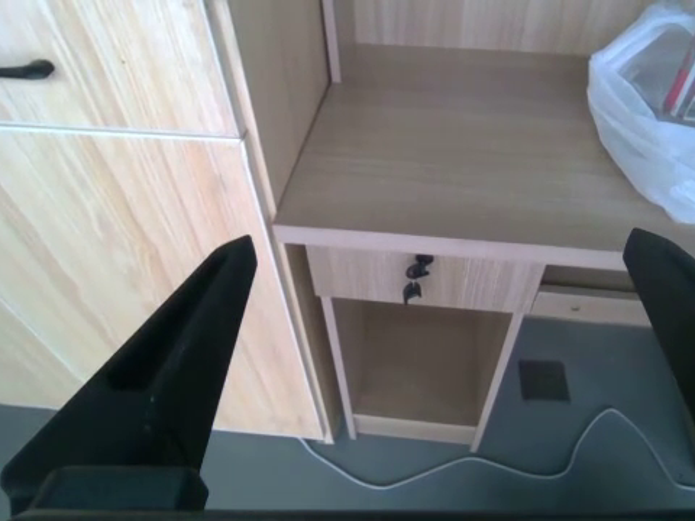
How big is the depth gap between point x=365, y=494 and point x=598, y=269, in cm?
38.7 centimeters.
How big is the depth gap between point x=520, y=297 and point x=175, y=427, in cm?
45.9 centimeters.
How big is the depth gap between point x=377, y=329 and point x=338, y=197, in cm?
47.5 centimeters.
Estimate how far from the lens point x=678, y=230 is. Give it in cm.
46.9 centimeters.
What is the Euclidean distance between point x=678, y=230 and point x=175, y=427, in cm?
54.4 centimeters.
